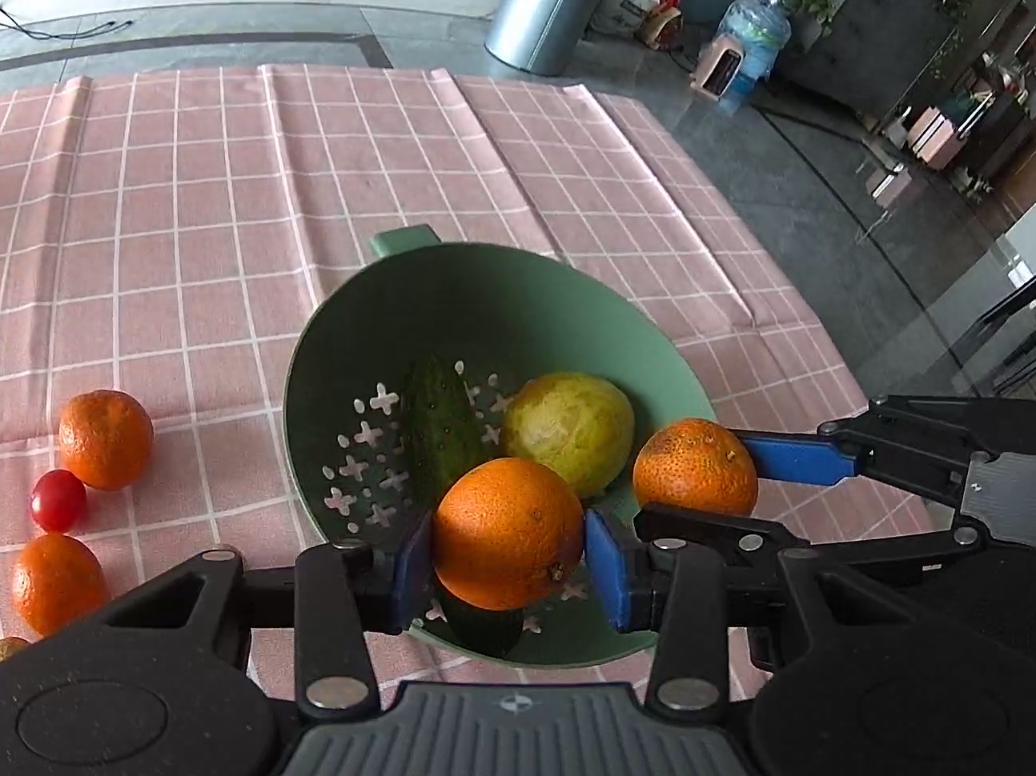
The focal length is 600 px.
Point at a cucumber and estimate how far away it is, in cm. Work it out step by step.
Location: (442, 434)
Endpoints: (404, 437), (479, 424)
Size in the image = √((479 − 404)² + (437 − 424)²) = 76 px
True size ≈ 3.5 cm
Distance = focal length × true size ÷ size in the image = 600 × 3.5 ÷ 76 = 27.6 cm
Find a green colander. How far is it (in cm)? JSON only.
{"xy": [504, 314], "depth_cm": 31.0}
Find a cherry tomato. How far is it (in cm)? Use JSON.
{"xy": [60, 502], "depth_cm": 19.5}
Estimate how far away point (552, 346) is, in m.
0.320
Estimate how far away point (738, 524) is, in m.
0.161
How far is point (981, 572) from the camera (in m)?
0.107
